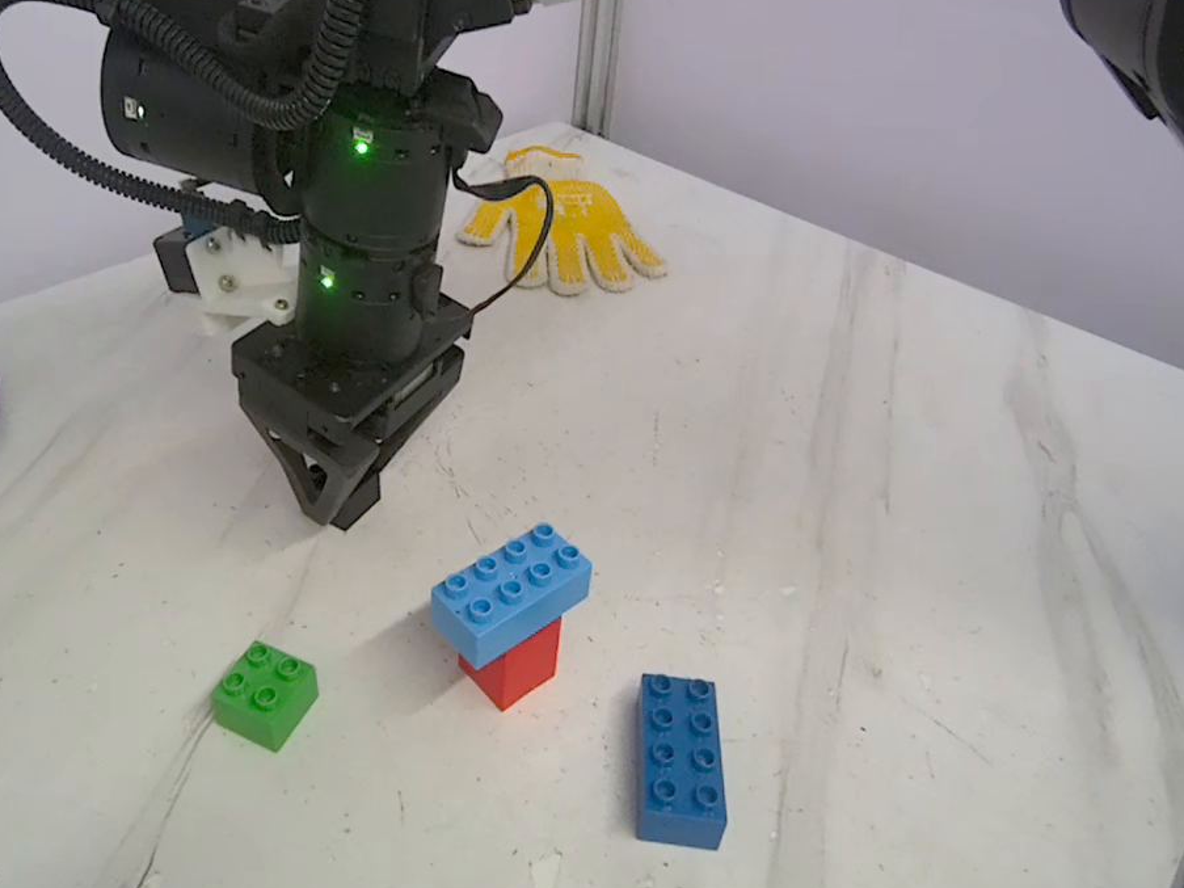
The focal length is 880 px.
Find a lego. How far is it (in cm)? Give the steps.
Location: (678, 706)
Edges: (681, 845), (686, 679)
Apparent span = √((686 - 681)² + (845 - 679)²) = 166 px
Physical span ≈ 6.6 cm
Depth = focal length × physical span / apparent span = 880 × 6.6 / 166 = 35.0 cm
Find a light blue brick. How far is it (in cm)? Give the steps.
Location: (521, 585)
Edges: (445, 637), (576, 549)
Apparent span = √((576 - 445)² + (637 - 549)²) = 158 px
Physical span ≈ 6.5 cm
Depth = focal length × physical span / apparent span = 880 × 6.5 / 158 = 36.2 cm
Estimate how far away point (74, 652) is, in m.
0.405
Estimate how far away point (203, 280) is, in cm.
42.9
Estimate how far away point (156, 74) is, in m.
0.315
